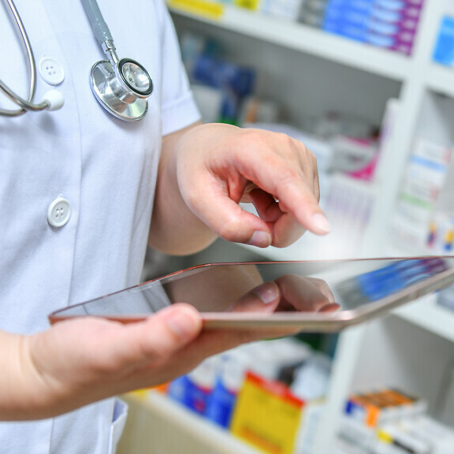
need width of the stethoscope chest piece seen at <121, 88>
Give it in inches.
Roughly 1.7 in.
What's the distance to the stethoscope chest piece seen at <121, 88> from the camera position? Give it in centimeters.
About 69.7 cm from the camera.
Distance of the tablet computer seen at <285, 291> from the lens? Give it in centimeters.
Roughly 62.0 cm.
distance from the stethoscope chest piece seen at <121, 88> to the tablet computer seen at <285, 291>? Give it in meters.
Approximately 0.176 m.
